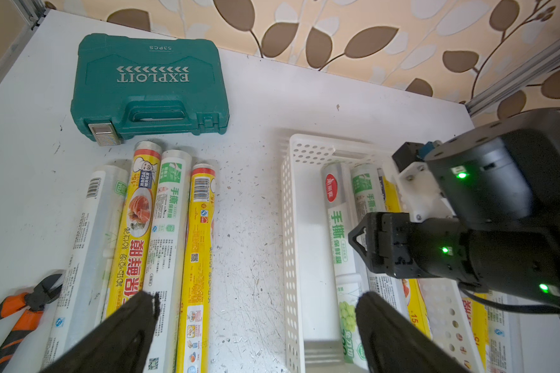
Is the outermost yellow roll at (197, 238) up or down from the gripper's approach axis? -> down
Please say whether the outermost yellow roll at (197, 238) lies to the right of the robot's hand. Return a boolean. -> False
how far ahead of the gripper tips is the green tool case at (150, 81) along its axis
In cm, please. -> 34.3
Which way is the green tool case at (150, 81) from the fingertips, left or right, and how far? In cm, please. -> left by 18.5
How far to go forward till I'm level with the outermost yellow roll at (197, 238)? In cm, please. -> 17.5
